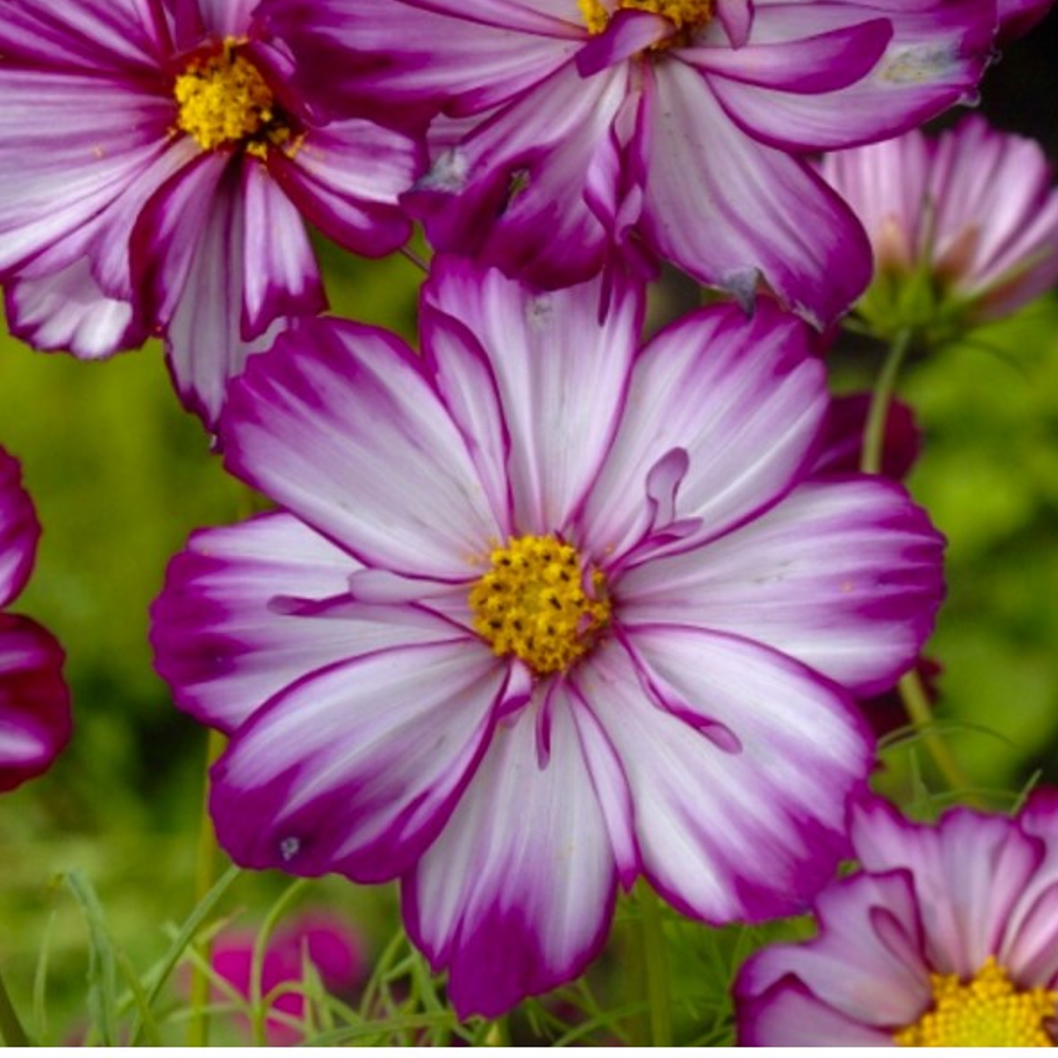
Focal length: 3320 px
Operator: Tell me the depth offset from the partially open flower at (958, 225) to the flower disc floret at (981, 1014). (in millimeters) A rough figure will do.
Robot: -90 mm
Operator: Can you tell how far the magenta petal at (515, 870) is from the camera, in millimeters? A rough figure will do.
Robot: 306 mm
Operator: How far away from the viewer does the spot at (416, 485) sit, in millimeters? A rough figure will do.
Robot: 318 mm
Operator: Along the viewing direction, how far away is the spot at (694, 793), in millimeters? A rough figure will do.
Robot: 307 mm
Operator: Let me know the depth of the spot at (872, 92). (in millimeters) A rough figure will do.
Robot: 301 mm
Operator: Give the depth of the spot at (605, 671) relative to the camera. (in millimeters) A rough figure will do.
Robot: 317 mm
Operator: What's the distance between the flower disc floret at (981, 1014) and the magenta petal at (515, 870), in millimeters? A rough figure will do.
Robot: 50 mm
